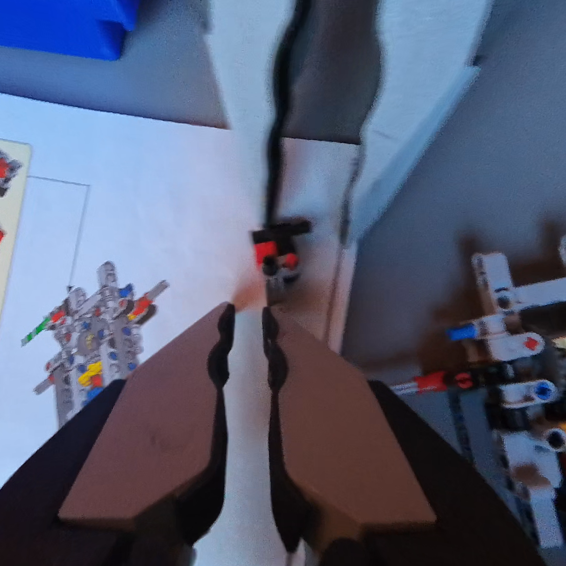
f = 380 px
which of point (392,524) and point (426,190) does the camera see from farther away Point (426,190)
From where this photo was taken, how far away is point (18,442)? Around 14.1 cm
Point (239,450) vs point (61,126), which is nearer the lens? Point (239,450)
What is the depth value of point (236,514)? Around 14.0 cm
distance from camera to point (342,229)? Around 14.9 cm
